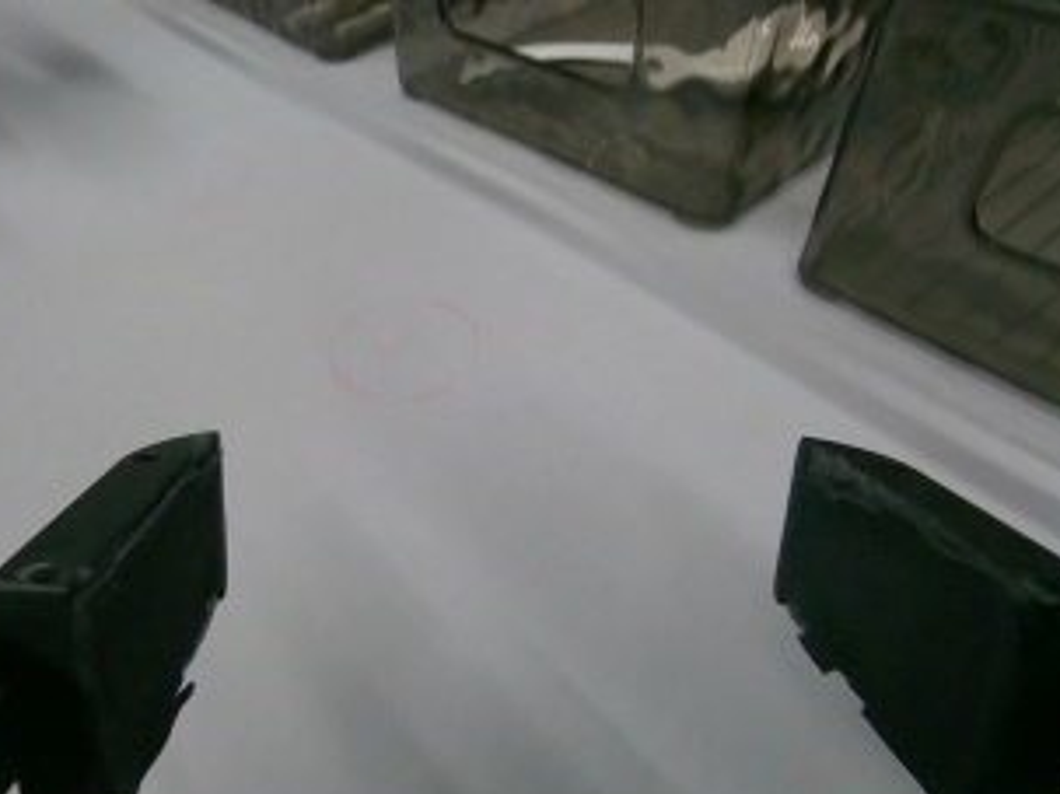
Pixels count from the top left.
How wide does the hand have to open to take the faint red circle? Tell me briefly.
Around 3.7 cm across.

